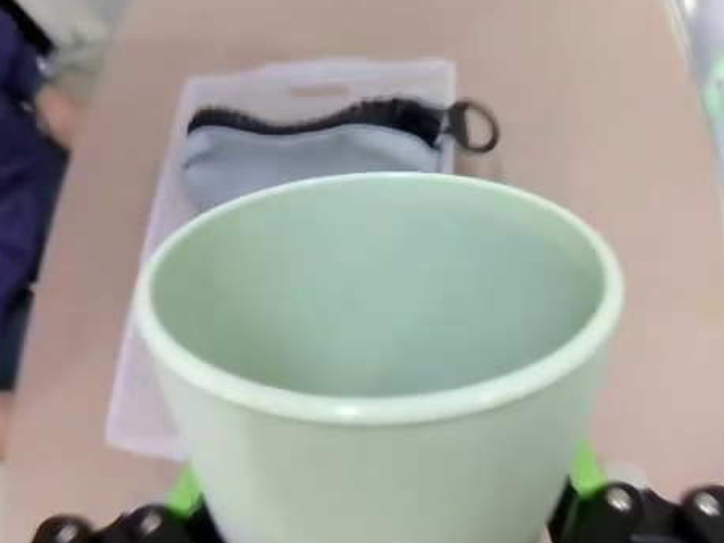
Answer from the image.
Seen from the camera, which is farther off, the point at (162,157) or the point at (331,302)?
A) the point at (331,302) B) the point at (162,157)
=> B
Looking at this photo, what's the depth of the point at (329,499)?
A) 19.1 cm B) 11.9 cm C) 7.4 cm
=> C
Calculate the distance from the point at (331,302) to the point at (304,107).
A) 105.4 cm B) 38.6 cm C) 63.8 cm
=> B
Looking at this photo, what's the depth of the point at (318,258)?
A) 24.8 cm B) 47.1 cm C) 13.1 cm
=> C
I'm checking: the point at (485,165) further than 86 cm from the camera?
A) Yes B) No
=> B
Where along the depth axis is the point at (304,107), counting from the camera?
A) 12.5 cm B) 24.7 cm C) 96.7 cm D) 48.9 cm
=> D
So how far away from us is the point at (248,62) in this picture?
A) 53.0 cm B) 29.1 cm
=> A
